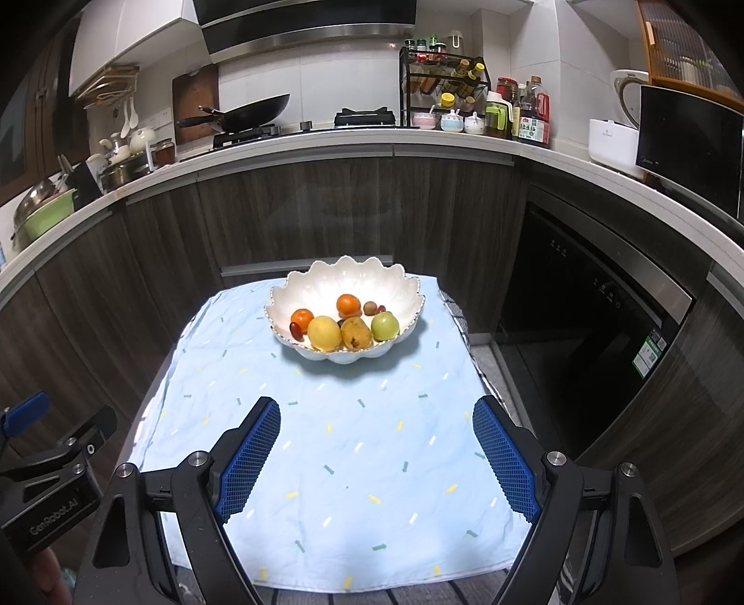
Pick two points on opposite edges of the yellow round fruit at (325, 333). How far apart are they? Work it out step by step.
Physical size ~ 5.3 cm
Opposite edges: (308, 337), (339, 331)
Apparent size = sqrt((339 - 308)**2 + (337 - 331)**2) = 32 px
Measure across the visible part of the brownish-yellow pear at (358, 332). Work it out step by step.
Physical size ~ 5.0 cm
Opposite edges: (341, 337), (370, 330)
Apparent size = sqrt((370 - 341)**2 + (337 - 330)**2) = 30 px
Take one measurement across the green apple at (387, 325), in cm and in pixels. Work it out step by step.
Physical size ~ 4.8 cm
Opposite edges: (370, 329), (398, 323)
Apparent size = sqrt((398 - 370)**2 + (329 - 323)**2) = 29 px
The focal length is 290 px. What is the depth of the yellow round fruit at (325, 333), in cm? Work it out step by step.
Depth = focal length * physical size / apparent size = 290 * 5.3 / 32 = 48.0 cm
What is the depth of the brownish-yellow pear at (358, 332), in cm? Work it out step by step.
Depth = focal length * physical size / apparent size = 290 * 5.0 / 30 = 48.3 cm
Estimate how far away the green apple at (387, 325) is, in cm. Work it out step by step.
Depth = focal length * physical size / apparent size = 290 * 4.8 / 29 = 48.0 cm
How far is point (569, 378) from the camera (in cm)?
58.9
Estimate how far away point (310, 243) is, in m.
0.842
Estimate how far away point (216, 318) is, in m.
0.563
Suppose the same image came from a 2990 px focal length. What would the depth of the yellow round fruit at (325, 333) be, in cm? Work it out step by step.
Depth = focal length * physical size / apparent size = 2990 * 5.3 / 32 = 495.2 cm
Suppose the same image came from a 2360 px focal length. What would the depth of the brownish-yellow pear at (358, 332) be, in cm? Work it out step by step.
Depth = focal length * physical size / apparent size = 2360 * 5.0 / 30 = 393.3 cm
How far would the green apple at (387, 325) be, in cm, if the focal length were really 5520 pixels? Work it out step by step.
Depth = focal length * physical size / apparent size = 5520 * 4.8 / 29 = 913.7 cm
